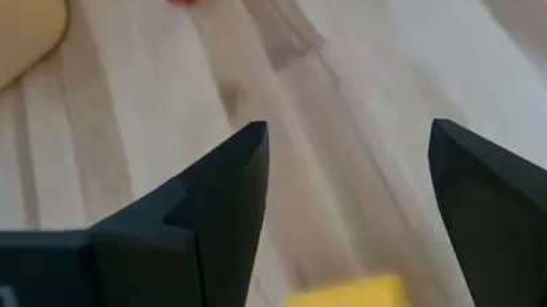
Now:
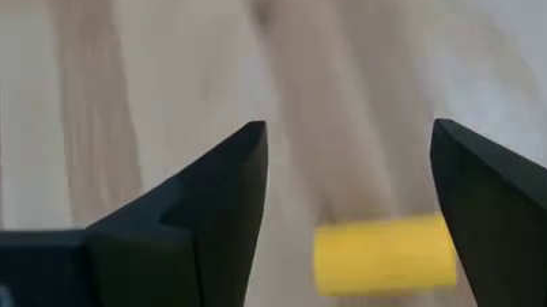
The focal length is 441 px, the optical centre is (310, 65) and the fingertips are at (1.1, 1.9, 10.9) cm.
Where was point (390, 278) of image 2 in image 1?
out of view
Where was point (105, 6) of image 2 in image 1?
[107, 107]
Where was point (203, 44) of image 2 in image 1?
[185, 132]
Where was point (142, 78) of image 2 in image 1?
[141, 167]
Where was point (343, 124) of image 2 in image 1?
[306, 191]
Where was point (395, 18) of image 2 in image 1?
[339, 85]
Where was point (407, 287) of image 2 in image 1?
out of view
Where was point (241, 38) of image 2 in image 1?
[216, 123]
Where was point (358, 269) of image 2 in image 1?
out of view
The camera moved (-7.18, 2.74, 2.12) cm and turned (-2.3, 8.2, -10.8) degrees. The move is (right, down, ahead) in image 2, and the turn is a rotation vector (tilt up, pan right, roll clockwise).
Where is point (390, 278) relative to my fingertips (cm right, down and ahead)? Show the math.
Match in image 1: out of view, so can't triangulate
Estimated depth ≈ 18.6 cm
Right of the camera = (x - centre x) × depth / focal length = (390 - 310) × 18.6 / 441 = 3.4 cm
Down from the camera = (y - centre y) × depth / focal length = (278 - 65) × 18.6 / 441 = 9.0 cm
From the fingertips = (right, down, depth) - fingertips = (3.4, 9.0, 18.6) - (1.1, 1.9, 10.9) = (2.3, 7.1, 7.7) cm
Would closing now pinch that exact spot? no
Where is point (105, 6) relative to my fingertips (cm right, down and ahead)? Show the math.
Match in image 1: (107, 107)
Lens distortion: small
With the camera's turn undone = (107, 107) rotated by (2.3, -8.2, 10.8) degrees = (22, 44)
Parallax in x = 22 - 105 = -83 px
Pixels from centre = 22 - 310 = -288 px
Depth = (focal length × move right - pixels from centre × move ahead) / parallax = (441 × (-7.18) - (-288) × 2.12) / (-83) = (-3166.38 - (-610.56)) / (-83) = -2555.82 / (-83) = 30.8 cm
Right of the camera ≈ -14.5 cm
Down from the camera ≈ -4.2 cm
From the fingertips = (right, down, depth) - fingertips = (-14.5, -4.2, 30.8) - (1.1, 1.9, 10.9) = (-15.6, -6.1, 19.9) cm
Would closing now pinch that exact spot? no
